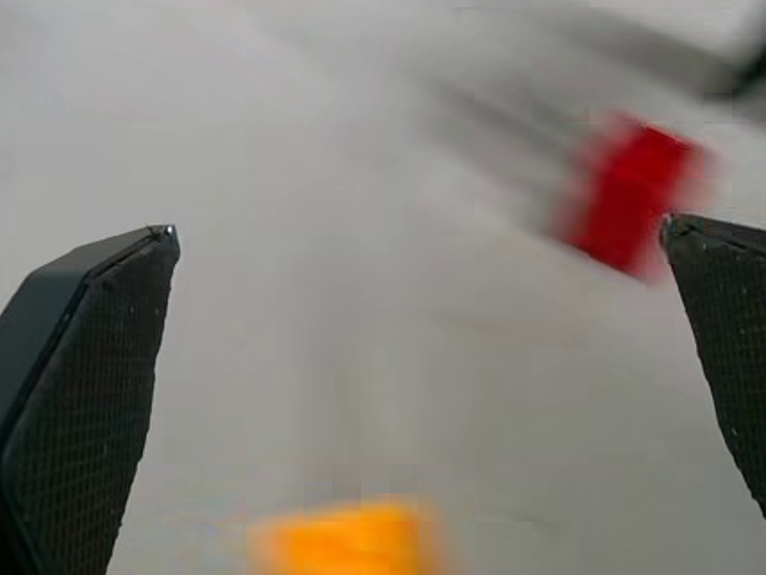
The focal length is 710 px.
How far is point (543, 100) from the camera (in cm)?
32.9
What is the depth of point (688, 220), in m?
0.099
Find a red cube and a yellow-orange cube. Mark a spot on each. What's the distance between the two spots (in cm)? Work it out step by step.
Red cube: pixel (631, 191), depth ≈ 22.4 cm
Yellow-orange cube: pixel (345, 572), depth ≈ 12.8 cm
Difference across the image ≈ 11.4 cm
Depth difference = 22.4 − 12.8 = 9.6 cm
Straight-line distance = √(difference across the image² + depth difference²) = √(11.4² + 9.6²) = 14.9 cm
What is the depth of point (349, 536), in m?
0.133
